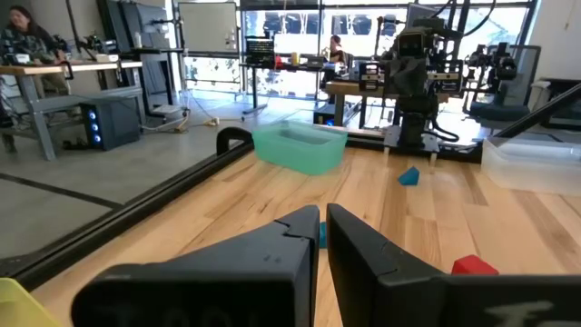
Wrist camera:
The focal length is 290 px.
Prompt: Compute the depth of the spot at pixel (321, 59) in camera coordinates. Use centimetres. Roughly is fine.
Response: It's 362 centimetres away.

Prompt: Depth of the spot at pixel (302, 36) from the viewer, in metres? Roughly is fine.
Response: That's 4.05 metres.

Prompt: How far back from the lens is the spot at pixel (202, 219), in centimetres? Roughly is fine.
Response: 44 centimetres, roughly.

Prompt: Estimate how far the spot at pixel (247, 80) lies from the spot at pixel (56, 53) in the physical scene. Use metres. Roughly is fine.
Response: 2.34 metres or so.

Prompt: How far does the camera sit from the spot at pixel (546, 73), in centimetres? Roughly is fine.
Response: It's roughly 327 centimetres from the lens.

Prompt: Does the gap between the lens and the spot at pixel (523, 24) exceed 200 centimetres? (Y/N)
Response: Y

